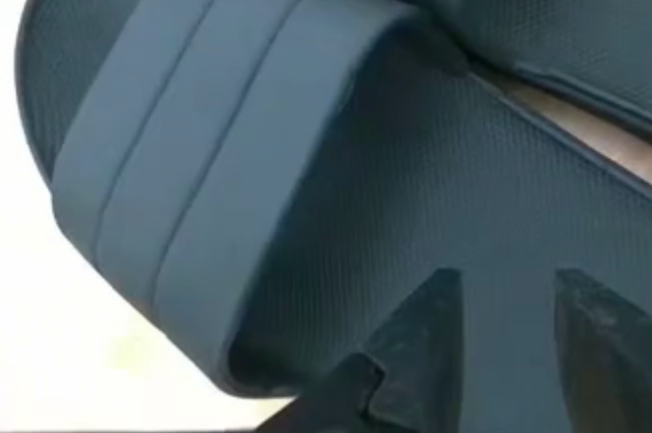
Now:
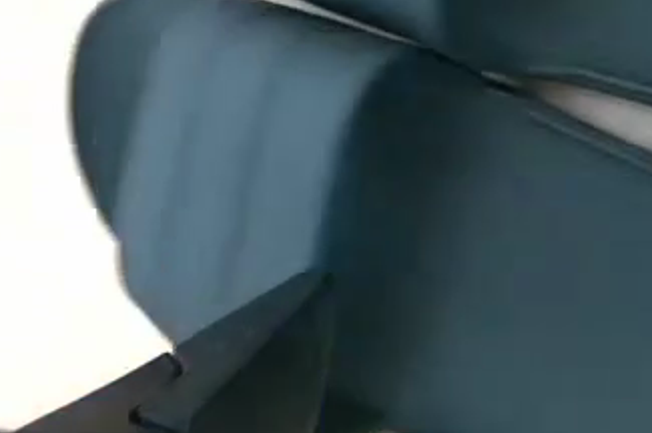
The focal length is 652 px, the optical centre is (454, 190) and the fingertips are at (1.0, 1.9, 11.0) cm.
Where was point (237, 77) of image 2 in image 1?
[244, 12]
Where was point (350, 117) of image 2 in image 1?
[359, 67]
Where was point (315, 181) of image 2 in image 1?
[312, 129]
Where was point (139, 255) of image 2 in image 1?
[87, 204]
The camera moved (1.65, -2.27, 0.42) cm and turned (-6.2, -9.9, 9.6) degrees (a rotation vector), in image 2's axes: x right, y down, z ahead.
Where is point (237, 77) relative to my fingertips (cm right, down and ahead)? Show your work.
In image 1: (244, 12)
Lens distortion: small
Without the rotation = (244, 12) rotated by (6.2, 9.9, -9.6) degrees = (326, -28)
Disparity in y = -28 − 77 = -105 px
Pixels from centre = -28 − 190 = -218 px
Depth = (focal length × move down − pixels from centre × move ahead) / disparity = (652 × (-2.27) − (-218) × 0.42) / (-105) = (-1480.04 − (-91.56)) / (-105) = -1388.48 / (-105) = 13.2 cm
Right of the camera = (x − centre x) × depth / focal length = (237 − 454) × 13.2 / 652 = -4.4 cm
Down from the camera = (y − centre y) × depth / focal length = (77 − 190) × 13.2 / 652 = -2.3 cm
From the fingertips = (right, down, depth) − fingertips = (-4.4, -2.3, 13.2) − (1.0, 1.9, 11.0) = (-5.4, -4.2, 2.2) cm
Would the fingertips close on that exact spot? no
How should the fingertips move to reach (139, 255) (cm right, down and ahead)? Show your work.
In image 1: (87, 204)
Lens distortion: small
Without the rotation = (87, 204) rotated by (6.2, 9.9, -9.6) degrees = (224, 183)
Disparity in x = 224 − 139 = 85 px
Pixels from centre = 224 − 454 = -230 px
Depth = (focal length × move right − pixels from centre × move ahead) / disparity = (652 × 1.65 − (-230) × 0.42) / 85 = (1075.8 − (-96.6)) / 85 = 1172.4 / 85 = 13.8 cm
Right of the camera = (x − centre x) × depth / focal length = (139 − 454) × 13.8 / 652 = -6.7 cm
Down from the camera = (y − centre y) × depth / focal length = (255 − 190) × 13.8 / 652 = 1.4 cm
From the fingertips = (right, down, depth) − fingertips = (-6.7, 1.4, 13.8) − (1.0, 1.9, 11.0) = (-7.7, -0.5, 2.8) cm
Would the fingertips close on that exact spot? no
